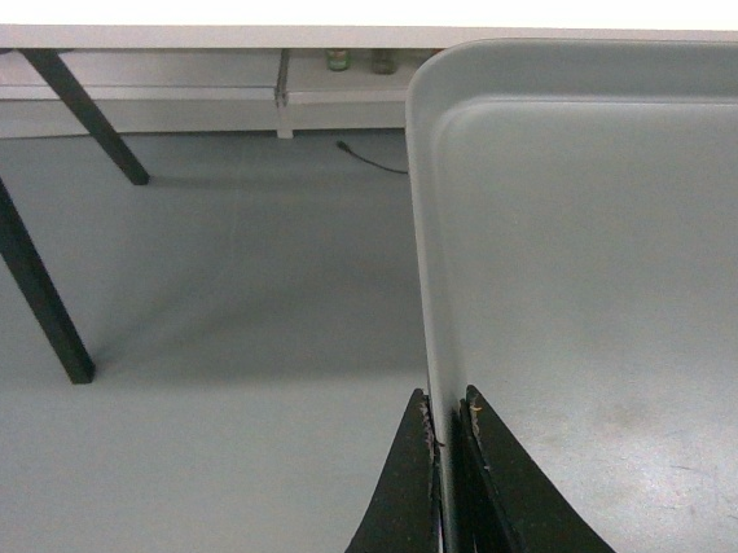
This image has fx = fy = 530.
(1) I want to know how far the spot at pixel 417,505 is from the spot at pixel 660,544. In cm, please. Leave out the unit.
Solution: 5.5
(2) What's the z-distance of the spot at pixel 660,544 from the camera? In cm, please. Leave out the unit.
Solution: 9.1
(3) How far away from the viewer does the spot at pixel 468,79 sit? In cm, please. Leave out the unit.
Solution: 15.6
